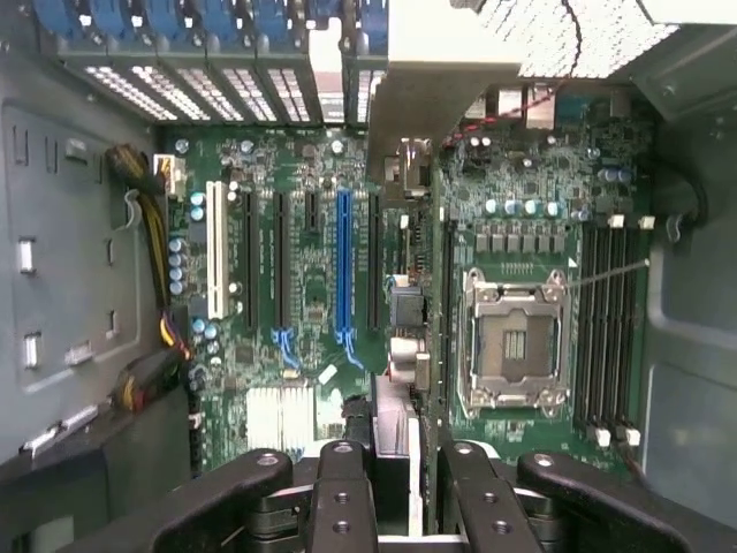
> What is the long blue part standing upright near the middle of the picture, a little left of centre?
A blue expansion slot
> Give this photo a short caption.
Robot gripper inside an open computer case
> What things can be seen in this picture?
There is a green circuit board with slots and a metal-framed socket, some cables, a grey case and a black gripper.
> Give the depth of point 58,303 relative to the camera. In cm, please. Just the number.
19.7
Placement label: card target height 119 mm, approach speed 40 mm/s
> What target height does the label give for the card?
The label gives a target height of 119 mm.
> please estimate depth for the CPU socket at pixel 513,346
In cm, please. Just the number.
30.4
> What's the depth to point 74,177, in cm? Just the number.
20.7
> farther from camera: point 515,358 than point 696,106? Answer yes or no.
Yes
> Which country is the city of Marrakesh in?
Marrakesh is in Morocco.
